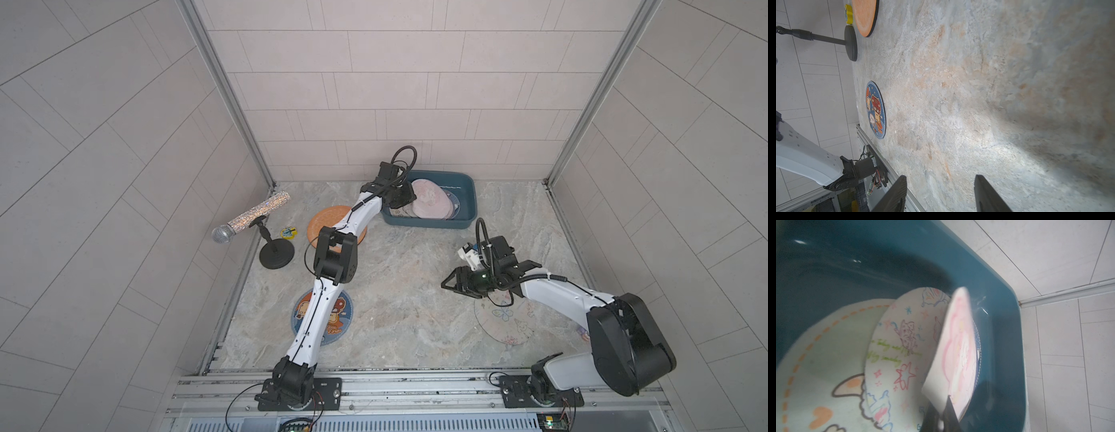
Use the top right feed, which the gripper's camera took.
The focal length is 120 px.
Distance the end effector must still advance to draw even with the orange coaster at (864, 16)? Tell me briefly. Answer: Estimated 13 in.
To aim at the orange coaster at (864, 16), where should the TCP go, across and up or down? Answer in a sentence. Answer: Move 8 in left and 6 in up to align with the orange coaster at (864, 16).
How far ahead along the tool axis is the blue cartoon coaster at (876, 109) from the TCP? Tell me briefly. Answer: Around 11 in forward.
The blue cartoon coaster at (876, 109), left of the hand or right of it? Tell me briefly. Answer: From what I can see, left.
